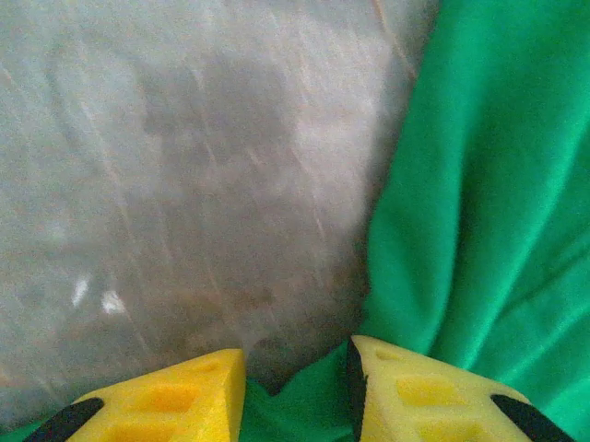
estimated depth of pixel (x=266, y=287)	9.3 cm.
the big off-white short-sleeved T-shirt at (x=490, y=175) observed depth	Big off-white short-sleeved T-shirt not visible.
